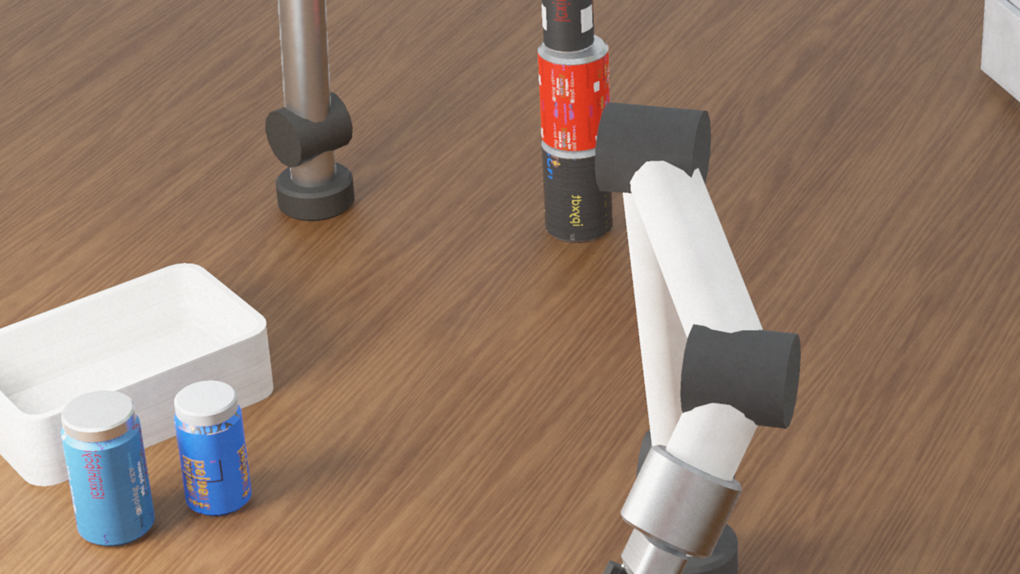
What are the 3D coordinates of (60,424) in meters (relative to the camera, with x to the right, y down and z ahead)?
(-0.418, 0.128, 2.219)

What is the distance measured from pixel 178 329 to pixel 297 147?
0.264m

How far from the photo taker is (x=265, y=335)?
233.0cm

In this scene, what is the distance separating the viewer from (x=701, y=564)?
2039mm

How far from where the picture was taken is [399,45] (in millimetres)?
3032

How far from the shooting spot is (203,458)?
2.149 m

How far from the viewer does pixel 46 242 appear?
2.640 metres

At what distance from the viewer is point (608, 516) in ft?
7.092

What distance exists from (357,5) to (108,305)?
0.863 m

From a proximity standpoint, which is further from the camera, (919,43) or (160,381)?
(919,43)

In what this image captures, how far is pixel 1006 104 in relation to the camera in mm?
2817

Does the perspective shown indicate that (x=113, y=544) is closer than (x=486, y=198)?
Yes

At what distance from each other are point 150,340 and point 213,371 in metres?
0.171

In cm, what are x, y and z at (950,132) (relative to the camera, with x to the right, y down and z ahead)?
(51.0, -17.8, 276.2)

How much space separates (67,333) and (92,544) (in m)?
0.296

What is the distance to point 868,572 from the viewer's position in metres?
2.075

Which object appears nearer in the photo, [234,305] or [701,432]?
[701,432]
